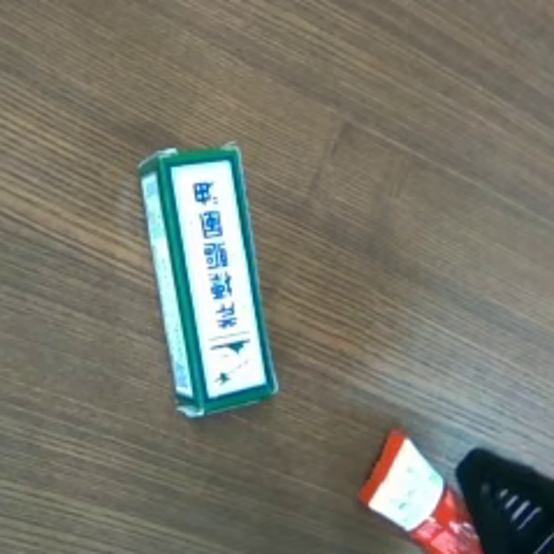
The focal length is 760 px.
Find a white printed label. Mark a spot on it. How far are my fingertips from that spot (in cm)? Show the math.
Where the fingertips would meet: pixel (181, 530), depth ~ 9.5 cm
White printed label: pixel (214, 239), depth ~ 27.3 cm
Ahead = object depth - fingertip depth = 27.3 - 9.5 = 17.8 cm
Right of the fingertips ~ 1.0 cm
Down from the fingertips ~ -4.2 cm
Total distance = sqrt(ahead**2 + right**2 + down**2) = sqrt(17.8**2 + 1.0**2 + (-4.2)**2) = 18.3 cm
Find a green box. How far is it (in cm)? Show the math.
Pixel: (193, 184)
Edge pixels: (187, 153), (229, 409)
Apparent size = sqrt((229 - 187)**2 + (409 - 153)**2) = 259 px
Actual size ~ 9.3 cm
Distance from the camera = focal length * actual size / apparent size = 760 * 9.3 / 259 = 27.3 cm
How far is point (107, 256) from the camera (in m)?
0.287
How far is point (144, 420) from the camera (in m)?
0.290
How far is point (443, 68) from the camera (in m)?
0.343
